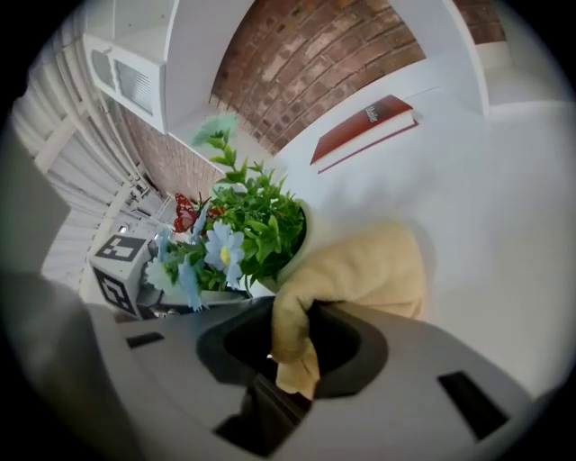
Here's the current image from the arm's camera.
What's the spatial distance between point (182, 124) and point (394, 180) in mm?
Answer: 737 mm
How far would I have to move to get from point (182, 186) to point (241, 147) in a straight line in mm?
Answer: 1992 mm
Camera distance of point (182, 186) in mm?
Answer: 1789 mm
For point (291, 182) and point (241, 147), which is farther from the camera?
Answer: Point (241, 147)
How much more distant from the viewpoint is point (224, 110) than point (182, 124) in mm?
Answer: 147 mm
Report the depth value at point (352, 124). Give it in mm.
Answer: 276 mm
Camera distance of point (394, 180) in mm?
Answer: 162 mm
